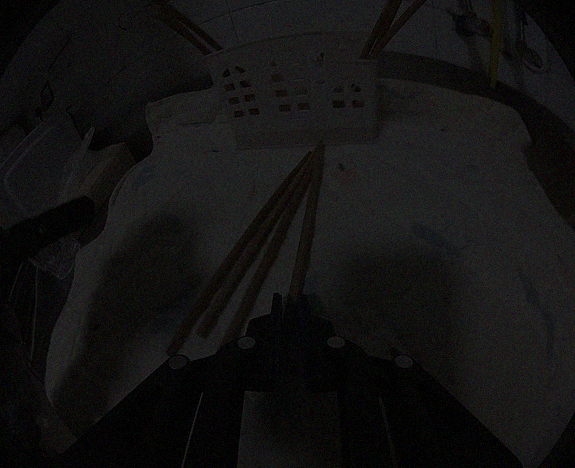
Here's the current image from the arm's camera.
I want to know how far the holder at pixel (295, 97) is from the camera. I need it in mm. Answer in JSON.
{"answer_mm": 206}

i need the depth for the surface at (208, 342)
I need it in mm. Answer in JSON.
{"answer_mm": 128}

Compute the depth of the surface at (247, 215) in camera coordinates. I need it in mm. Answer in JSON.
{"answer_mm": 195}

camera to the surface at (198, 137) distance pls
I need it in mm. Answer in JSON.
{"answer_mm": 326}

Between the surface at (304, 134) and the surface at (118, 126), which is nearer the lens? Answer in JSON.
{"answer": "surface at (304, 134)"}

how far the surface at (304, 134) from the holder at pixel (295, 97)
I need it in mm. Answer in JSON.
{"answer_mm": 48}

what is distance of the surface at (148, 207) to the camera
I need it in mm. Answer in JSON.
{"answer_mm": 240}

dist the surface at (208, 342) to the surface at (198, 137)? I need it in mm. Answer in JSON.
{"answer_mm": 331}

